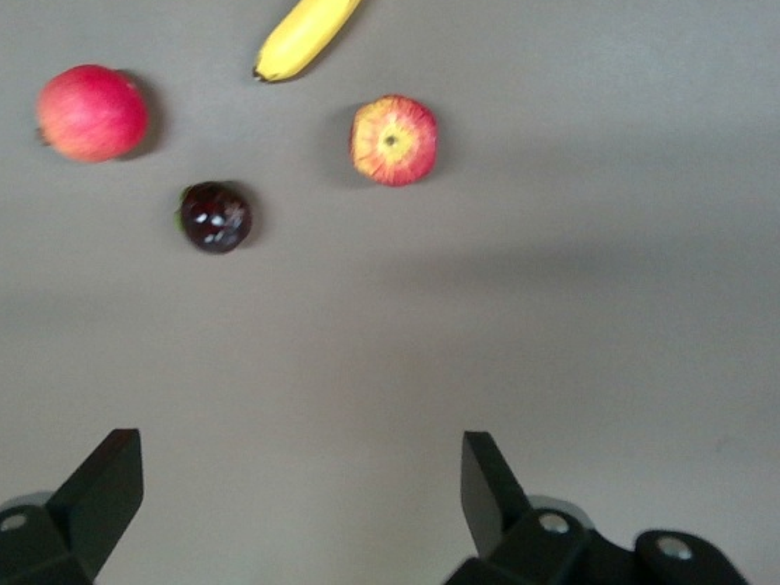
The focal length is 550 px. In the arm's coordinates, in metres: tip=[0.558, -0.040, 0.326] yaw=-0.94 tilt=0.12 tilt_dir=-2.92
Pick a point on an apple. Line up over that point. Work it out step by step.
Apple: at (394, 129)
Spot straight below the gripper: (342, 249)
Error right in the image: about 0.043 m
Error up in the image: about 0.103 m
Image right, in the arm's axes = (cos(yaw), sin(yaw)) = (cos(-0.94), sin(-0.94)) = (0.590, -0.808)
Image up, in the arm's axes = (-sin(yaw), cos(yaw)) = (0.808, 0.590)
Move = error right * image right + error up * image up = 0.043 * (0.590, -0.808) + 0.103 * (0.808, 0.590) = (0.109, 0.026) m
New position = tip + move = (0.558, -0.040) + (0.109, 0.026) = (0.667, -0.014) m
Distance to move = sqrt(0.109^2 + 0.026^2) = 0.112 m
Lined up to begin with (within 0.02 m)? 0.112 >= 0.02, so no
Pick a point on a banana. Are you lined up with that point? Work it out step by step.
Banana: at (323, 10)
Spot straight below the gripper: (342, 249)
Error right in the image: about -0.009 m
Error up in the image: about 0.192 m
Image right, in the arm's axes = (cos(yaw), sin(yaw)) = (cos(-0.94), sin(-0.94)) = (0.590, -0.808)
Image up, in the arm's axes = (-sin(yaw), cos(yaw)) = (0.808, 0.590)
Move = error right * image right + error up * image up = -0.009 * (0.590, -0.808) + 0.192 * (0.808, 0.590) = (0.150, 0.121) m
New position = tip + move = (0.558, -0.040) + (0.150, 0.121) = (0.708, 0.081) m
Distance to move = sqrt(0.150^2 + 0.121^2) = 0.193 m
Lined up (within 0.02 m)? 0.193 >= 0.02, so no
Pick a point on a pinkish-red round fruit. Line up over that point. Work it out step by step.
Pinkish-red round fruit: at (93, 111)
Spot straight below the gripper: (342, 249)
Error right in the image: about -0.184 m
Error up in the image: about 0.122 m
Image right, in the arm's axes = (cos(yaw), sin(yaw)) = (cos(-0.94), sin(-0.94)) = (0.590, -0.808)
Image up, in the arm's axes = (-sin(yaw), cos(yaw)) = (0.808, 0.590)
Move = error right * image right + error up * image up = -0.184 * (0.590, -0.808) + 0.122 * (0.808, 0.590) = (-0.010, 0.221) m
New position = tip + move = (0.558, -0.040) + (-0.010, 0.221) = (0.548, 0.181) m
Distance to move = sqrt((-0.010)^2 + 0.221^2) = 0.221 m
Lined up to begin with (within 0.02 m)? 0.221 >= 0.02, so no
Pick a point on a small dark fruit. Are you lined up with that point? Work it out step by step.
Small dark fruit: at (213, 213)
Spot straight below the gripper: (342, 249)
Error right in the image: about -0.101 m
Error up in the image: about 0.040 m
Image right, in the arm's axes = (cos(yaw), sin(yaw)) = (cos(-0.94), sin(-0.94)) = (0.590, -0.808)
Image up, in the arm's axes = (-sin(yaw), cos(yaw)) = (0.808, 0.590)
Move = error right * image right + error up * image up = -0.101 * (0.590, -0.808) + 0.040 * (0.808, 0.590) = (-0.027, 0.105) m
New position = tip + move = (0.558, -0.040) + (-0.027, 0.105) = (0.531, 0.065) m
Distance to move = sqrt((-0.027)^2 + 0.105^2) = 0.108 m
Lined up (within 0.02 m)? 0.108 >= 0.02, so no
